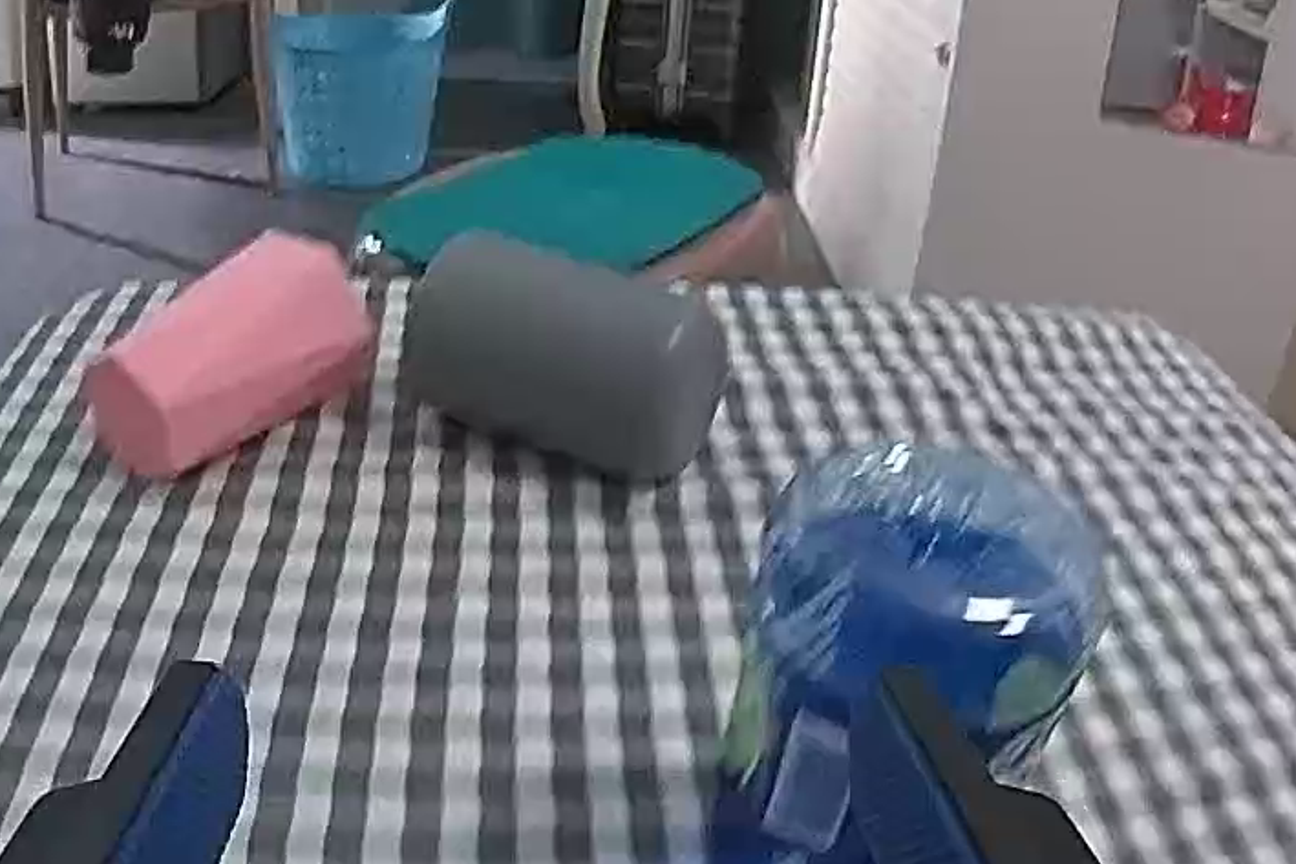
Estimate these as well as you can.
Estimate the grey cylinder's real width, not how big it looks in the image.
7cm
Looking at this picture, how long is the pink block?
11cm
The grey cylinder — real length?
12cm
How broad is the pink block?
6cm
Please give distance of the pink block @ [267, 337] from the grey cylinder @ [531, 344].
10cm
